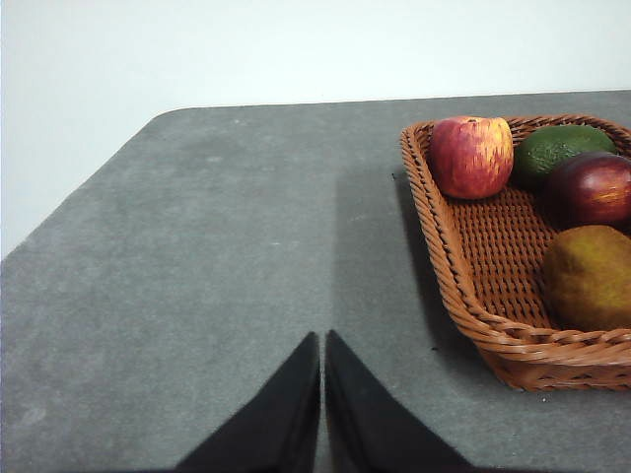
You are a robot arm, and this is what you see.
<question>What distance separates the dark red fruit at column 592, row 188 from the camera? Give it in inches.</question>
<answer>12.5</answer>
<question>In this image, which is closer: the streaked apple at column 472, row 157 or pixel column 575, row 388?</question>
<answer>pixel column 575, row 388</answer>
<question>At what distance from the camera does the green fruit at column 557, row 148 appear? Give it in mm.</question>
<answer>374</answer>
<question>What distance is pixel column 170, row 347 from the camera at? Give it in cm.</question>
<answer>28.0</answer>
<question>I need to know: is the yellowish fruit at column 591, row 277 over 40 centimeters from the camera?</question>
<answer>no</answer>
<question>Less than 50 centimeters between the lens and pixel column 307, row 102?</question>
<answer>no</answer>
